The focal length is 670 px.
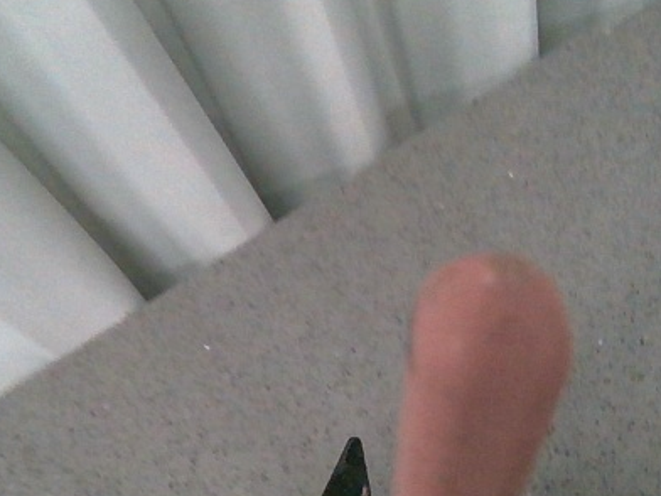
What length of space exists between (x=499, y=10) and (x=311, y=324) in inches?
10.14

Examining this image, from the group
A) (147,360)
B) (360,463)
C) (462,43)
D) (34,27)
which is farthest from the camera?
(462,43)

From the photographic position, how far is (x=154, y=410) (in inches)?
16.26

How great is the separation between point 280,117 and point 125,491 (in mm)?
269

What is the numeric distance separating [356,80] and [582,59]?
161 millimetres

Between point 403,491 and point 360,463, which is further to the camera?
point 360,463

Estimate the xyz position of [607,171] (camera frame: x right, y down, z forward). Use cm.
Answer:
(17.1, -4.7, 42.5)

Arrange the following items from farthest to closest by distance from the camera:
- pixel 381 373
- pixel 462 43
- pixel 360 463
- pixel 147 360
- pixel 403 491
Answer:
pixel 462 43 > pixel 147 360 > pixel 381 373 > pixel 360 463 > pixel 403 491

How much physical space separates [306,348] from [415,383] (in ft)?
1.21

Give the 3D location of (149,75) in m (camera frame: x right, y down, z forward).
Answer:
(-0.097, -0.092, 0.364)

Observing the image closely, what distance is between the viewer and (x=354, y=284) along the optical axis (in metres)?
0.43

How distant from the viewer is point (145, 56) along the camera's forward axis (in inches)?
14.16

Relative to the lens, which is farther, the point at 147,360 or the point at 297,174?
the point at 297,174

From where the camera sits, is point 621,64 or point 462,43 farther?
point 462,43

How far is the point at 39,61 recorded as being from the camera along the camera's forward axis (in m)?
0.35

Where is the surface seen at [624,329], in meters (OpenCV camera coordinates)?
(0.157, 0.044, 0.361)

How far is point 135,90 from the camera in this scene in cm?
36.6

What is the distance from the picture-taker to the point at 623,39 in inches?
19.05

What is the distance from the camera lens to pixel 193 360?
1.402ft

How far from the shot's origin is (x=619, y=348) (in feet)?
1.17

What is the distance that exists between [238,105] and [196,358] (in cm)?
17.3

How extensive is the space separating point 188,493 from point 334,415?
0.315ft

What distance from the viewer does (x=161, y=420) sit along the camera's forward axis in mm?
407
